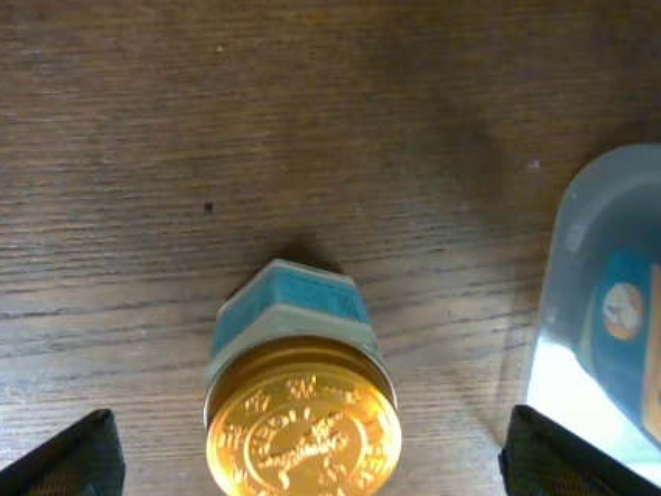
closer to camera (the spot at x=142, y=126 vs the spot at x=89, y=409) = The spot at x=142, y=126.
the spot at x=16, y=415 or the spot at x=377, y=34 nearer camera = The spot at x=377, y=34.
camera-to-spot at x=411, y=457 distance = 16.7 centimeters.
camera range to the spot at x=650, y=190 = 13.7 centimeters.
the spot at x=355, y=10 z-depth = 12.1 centimeters.
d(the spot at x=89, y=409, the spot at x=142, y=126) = 8.7 centimeters.
